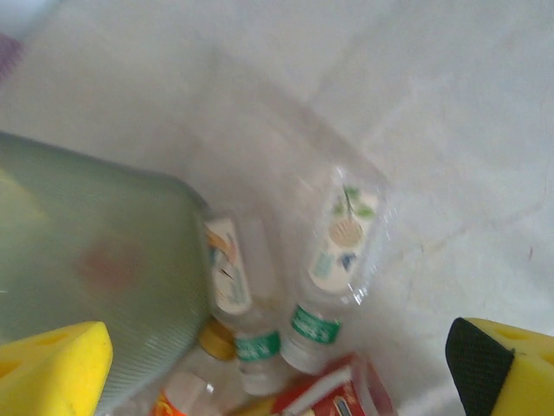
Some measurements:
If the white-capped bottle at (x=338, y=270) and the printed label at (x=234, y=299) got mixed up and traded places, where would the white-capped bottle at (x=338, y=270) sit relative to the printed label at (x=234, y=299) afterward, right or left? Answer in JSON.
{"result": "left"}
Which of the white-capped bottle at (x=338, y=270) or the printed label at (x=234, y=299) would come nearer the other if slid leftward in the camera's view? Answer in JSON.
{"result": "the white-capped bottle"}
